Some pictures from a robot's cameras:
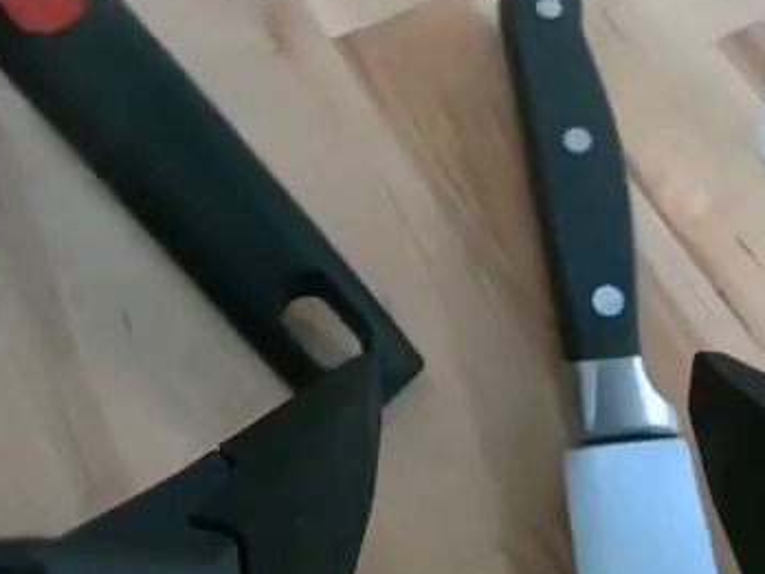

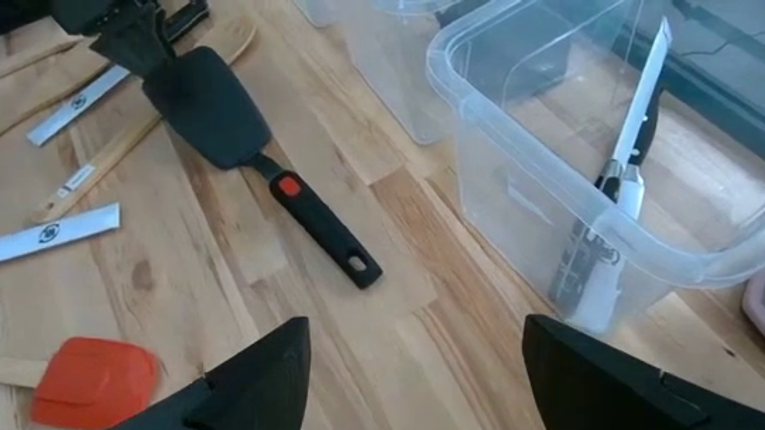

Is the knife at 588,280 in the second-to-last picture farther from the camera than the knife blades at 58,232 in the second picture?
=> No
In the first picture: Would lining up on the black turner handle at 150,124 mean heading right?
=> No
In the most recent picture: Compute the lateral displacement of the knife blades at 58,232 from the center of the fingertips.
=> Left: 297 mm
